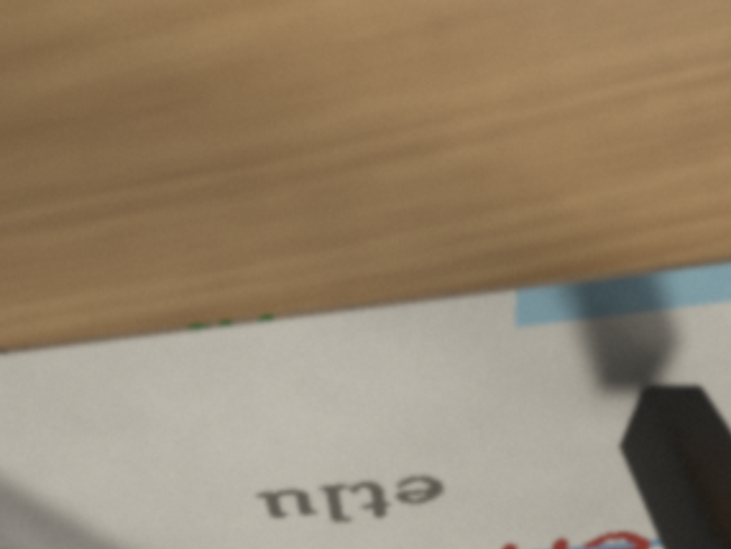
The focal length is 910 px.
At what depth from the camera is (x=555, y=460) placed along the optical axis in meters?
0.136

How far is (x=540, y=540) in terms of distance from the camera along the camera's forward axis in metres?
0.152

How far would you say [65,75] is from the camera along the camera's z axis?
0.084 meters

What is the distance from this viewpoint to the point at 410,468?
0.134 meters

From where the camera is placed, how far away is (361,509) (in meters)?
0.141

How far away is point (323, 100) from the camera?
0.295 ft

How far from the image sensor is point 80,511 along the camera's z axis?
13.4 cm

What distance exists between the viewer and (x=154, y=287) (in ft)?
0.344

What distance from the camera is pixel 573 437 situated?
0.435ft
